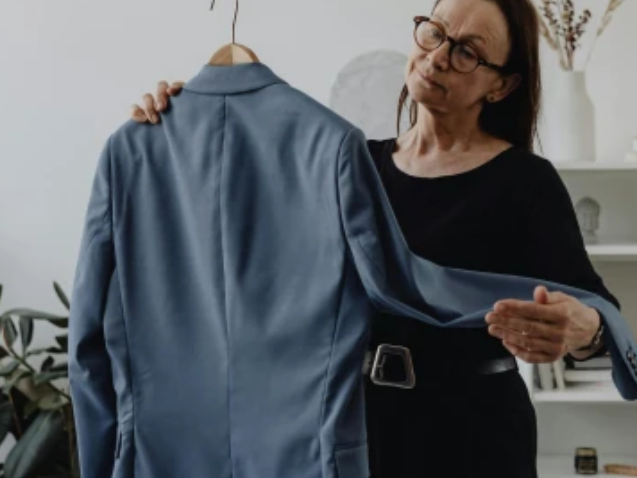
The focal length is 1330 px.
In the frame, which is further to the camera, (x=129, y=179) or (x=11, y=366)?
(x=11, y=366)

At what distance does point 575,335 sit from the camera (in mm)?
1673

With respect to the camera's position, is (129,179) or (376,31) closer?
(129,179)

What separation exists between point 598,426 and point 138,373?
7.66 feet

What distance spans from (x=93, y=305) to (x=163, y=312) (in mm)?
104

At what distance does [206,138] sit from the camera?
5.96 ft

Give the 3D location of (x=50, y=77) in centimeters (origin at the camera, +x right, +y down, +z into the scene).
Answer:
(-79, -48, 389)

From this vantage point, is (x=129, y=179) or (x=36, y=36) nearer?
(x=129, y=179)

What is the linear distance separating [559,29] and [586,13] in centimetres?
14

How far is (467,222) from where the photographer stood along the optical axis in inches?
74.1

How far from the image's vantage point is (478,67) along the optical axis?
196 cm

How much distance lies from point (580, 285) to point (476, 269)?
14cm

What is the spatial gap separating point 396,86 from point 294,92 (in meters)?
1.39

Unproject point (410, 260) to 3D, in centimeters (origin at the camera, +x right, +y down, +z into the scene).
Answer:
(12, 3, 173)

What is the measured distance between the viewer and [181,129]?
184 centimetres

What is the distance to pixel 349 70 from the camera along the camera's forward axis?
10.6 feet

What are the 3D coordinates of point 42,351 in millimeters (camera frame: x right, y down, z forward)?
(-751, 307, 3574)

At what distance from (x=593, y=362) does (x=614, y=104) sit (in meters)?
0.74

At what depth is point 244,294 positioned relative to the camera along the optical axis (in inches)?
69.4

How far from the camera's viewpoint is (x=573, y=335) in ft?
5.48

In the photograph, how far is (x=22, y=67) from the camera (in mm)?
3893
